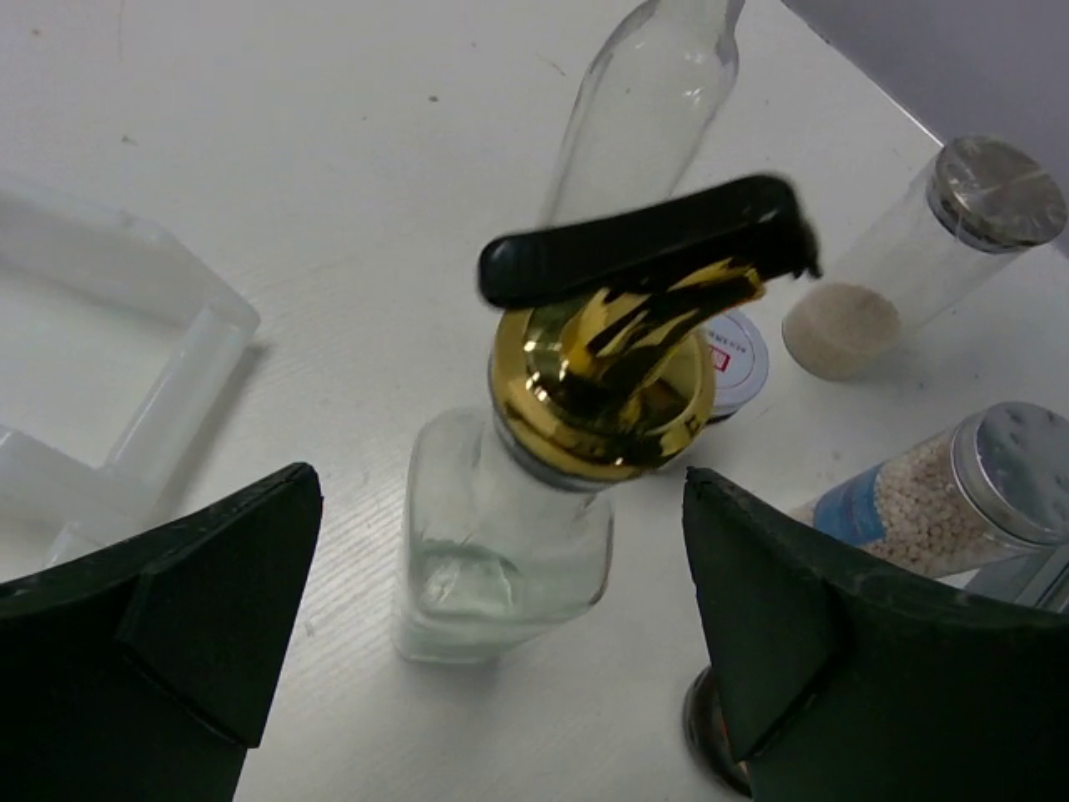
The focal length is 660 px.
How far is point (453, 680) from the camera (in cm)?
31.8
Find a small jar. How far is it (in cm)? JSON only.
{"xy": [974, 497], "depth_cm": 25.3}
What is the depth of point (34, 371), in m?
0.340
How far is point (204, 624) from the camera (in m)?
0.097
